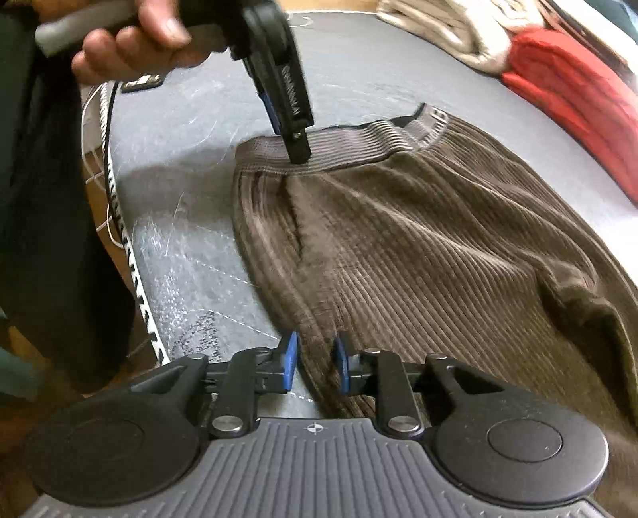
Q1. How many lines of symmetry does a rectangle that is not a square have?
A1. A rectangle that is not a square has two lines of symmetry.

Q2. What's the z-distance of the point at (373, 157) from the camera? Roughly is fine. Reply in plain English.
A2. Depth: 28 centimeters.

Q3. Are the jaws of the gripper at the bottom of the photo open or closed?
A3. Open

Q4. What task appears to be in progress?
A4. A person appears to be using hand-held grippers to handle or fold a brown garment on a table.

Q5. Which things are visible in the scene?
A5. Two grippers, a hand, a brown ribbed garment, a grey tabletop, other fabrics and cables

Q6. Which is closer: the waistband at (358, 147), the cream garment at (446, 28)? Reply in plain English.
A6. The waistband, it seems.

